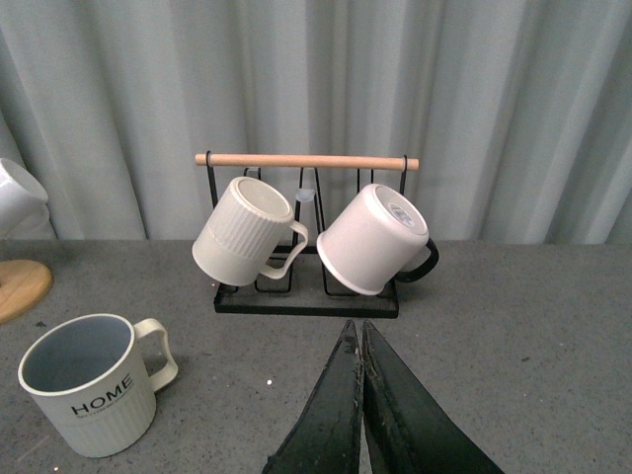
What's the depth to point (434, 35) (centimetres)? 50.8 cm
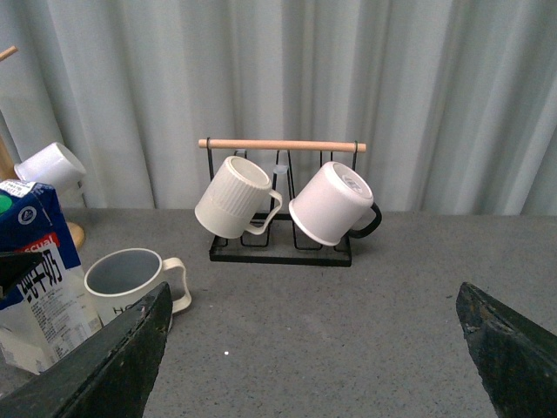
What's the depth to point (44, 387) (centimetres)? 6.1 cm
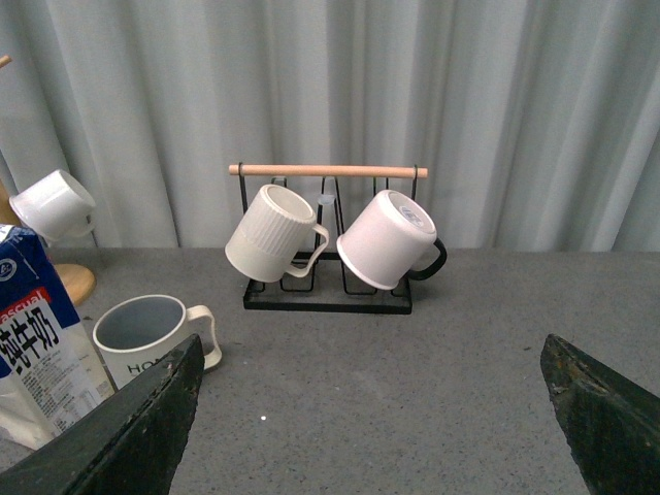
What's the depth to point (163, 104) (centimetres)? 60.0 cm
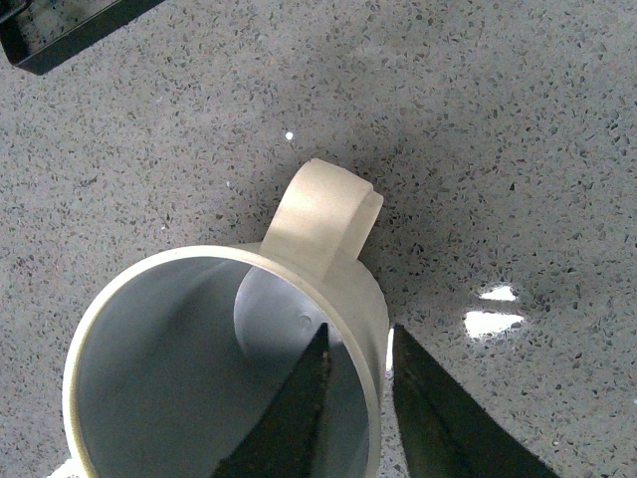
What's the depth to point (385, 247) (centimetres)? 17.6 cm
